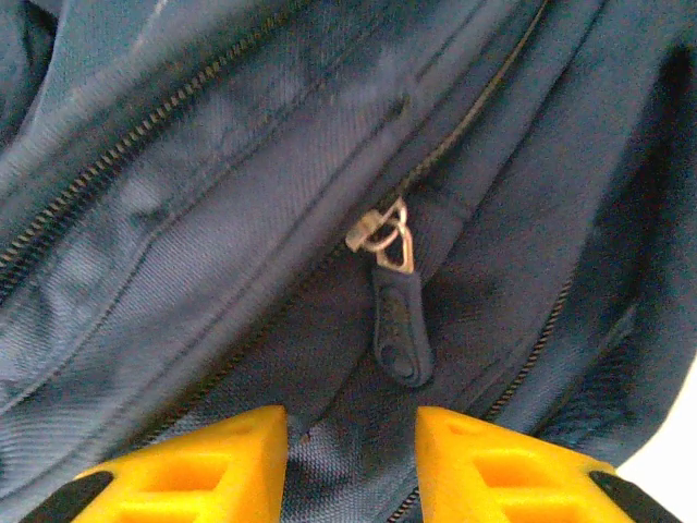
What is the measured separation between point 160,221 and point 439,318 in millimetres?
70

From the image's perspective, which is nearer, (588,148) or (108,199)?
(108,199)

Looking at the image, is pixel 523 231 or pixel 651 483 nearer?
pixel 523 231

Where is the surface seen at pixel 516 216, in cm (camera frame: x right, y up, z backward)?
(4.4, 1.3, -11.1)

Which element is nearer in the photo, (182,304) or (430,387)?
(182,304)

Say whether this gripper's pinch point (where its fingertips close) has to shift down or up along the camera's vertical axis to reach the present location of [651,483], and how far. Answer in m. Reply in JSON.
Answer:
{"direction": "down", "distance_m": 0.062}

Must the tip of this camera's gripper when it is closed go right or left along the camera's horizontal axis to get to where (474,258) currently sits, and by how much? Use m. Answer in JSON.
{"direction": "right", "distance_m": 0.031}

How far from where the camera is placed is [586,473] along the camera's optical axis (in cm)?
6.3

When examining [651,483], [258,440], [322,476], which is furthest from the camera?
[651,483]

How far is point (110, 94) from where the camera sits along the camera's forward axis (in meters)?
0.065

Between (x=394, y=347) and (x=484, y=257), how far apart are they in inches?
1.30

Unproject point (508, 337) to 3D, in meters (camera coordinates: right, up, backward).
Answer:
(0.041, -0.018, -0.109)

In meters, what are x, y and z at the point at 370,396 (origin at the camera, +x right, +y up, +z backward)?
(0.005, -0.032, -0.105)

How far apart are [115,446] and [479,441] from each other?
6.5cm

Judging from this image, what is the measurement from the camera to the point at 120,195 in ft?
0.243

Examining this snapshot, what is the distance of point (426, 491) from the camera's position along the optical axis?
0.083 meters

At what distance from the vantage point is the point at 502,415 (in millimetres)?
116

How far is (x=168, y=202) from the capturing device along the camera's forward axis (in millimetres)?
74

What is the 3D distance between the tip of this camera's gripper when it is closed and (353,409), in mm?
10

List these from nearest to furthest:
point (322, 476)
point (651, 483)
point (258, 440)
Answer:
point (258, 440)
point (322, 476)
point (651, 483)

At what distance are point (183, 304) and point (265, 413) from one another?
0.088ft

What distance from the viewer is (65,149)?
65mm

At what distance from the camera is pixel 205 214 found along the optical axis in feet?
0.250

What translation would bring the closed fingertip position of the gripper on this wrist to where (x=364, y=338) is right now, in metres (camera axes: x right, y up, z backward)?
(0.003, 0.018, -0.008)

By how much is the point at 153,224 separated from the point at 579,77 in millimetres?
113

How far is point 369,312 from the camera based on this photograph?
0.101 meters

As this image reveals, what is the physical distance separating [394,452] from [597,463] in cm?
4.9
